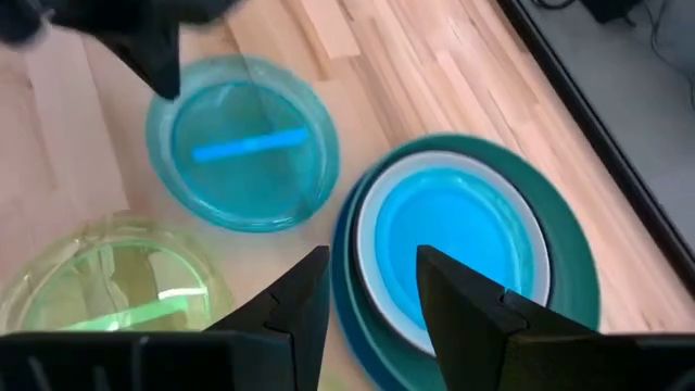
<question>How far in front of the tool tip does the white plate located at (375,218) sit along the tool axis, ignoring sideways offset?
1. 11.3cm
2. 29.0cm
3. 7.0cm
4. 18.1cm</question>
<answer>4</answer>
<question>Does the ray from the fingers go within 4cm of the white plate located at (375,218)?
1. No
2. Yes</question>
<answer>1</answer>
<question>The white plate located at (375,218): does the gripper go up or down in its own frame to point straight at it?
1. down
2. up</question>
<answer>1</answer>
